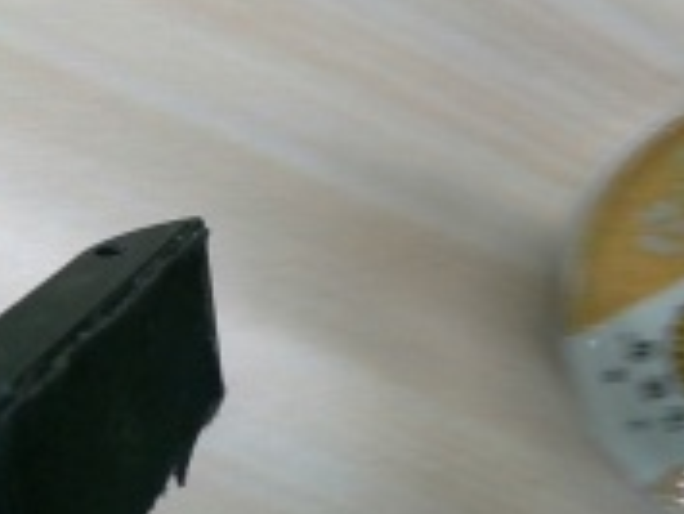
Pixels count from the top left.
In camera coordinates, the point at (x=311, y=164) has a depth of 0.149 m.
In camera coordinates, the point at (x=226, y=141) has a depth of 0.151 m.
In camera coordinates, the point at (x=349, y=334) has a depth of 0.151 m.
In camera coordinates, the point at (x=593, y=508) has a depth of 0.147 m.
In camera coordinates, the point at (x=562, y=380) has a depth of 0.146 m.
